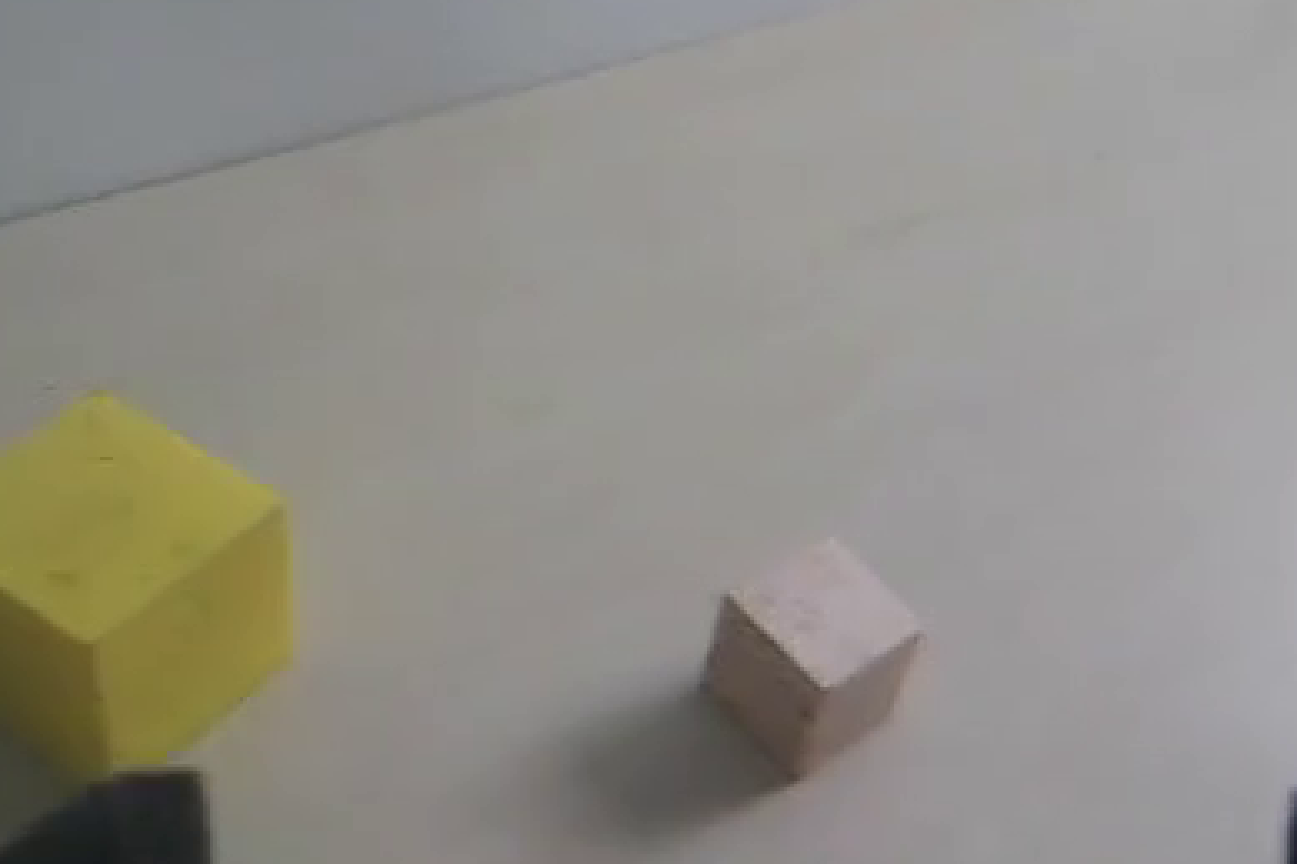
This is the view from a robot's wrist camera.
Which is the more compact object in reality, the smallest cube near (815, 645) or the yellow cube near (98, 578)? The smallest cube.
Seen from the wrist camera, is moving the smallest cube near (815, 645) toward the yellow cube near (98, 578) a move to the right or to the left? Left.
